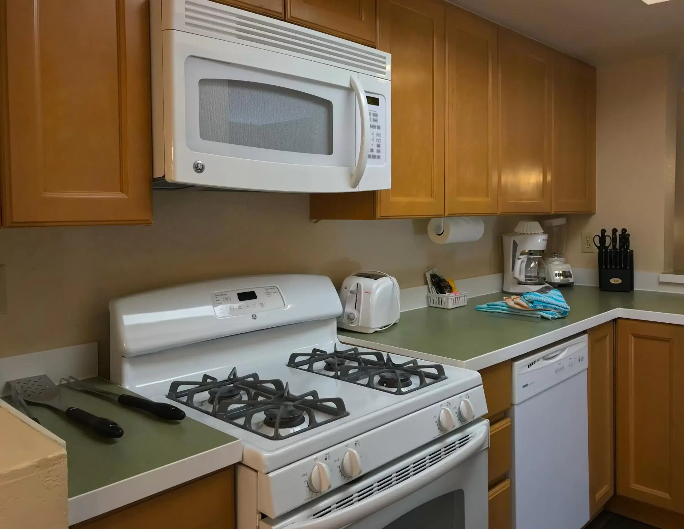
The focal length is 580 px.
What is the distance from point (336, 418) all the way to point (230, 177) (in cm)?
57

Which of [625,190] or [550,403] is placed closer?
[550,403]

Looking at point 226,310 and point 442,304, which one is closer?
point 226,310

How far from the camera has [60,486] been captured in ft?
2.40

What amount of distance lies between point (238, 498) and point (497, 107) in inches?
69.4

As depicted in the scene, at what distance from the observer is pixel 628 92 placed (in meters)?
2.87

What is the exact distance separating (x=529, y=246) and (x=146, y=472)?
2.13m

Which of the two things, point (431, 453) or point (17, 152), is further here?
point (431, 453)

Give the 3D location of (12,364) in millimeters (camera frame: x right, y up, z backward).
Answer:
(-757, -230, -1324)

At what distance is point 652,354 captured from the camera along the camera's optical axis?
88.5 inches

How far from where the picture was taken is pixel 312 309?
5.75 ft

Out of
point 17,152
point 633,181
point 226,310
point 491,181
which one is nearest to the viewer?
point 17,152

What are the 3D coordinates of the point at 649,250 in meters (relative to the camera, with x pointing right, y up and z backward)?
(1.51, 0.07, -2.84)

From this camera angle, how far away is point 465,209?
2.09 metres

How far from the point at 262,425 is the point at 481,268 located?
6.01 ft

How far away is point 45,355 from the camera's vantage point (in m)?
1.37

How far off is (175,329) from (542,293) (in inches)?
60.7

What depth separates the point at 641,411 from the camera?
7.55 feet

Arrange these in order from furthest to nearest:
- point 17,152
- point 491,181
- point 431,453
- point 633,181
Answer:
point 633,181 → point 491,181 → point 431,453 → point 17,152

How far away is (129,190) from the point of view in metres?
1.21

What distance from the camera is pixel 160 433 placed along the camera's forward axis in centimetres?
109

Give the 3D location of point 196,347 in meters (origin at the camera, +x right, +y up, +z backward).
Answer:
(-0.38, -0.22, -1.51)

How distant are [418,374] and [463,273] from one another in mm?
1279
